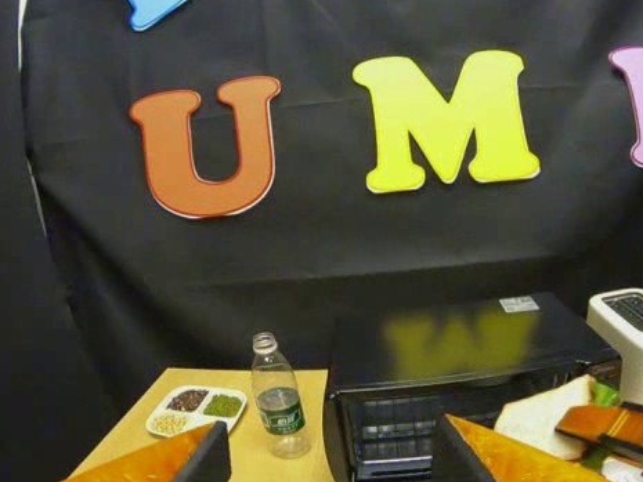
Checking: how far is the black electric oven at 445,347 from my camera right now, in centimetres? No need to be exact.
47

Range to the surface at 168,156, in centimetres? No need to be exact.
80

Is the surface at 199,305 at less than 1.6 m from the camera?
Yes

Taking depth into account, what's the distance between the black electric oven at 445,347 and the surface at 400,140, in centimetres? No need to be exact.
46

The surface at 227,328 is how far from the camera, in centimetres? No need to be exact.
85

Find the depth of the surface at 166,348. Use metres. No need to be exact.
0.90

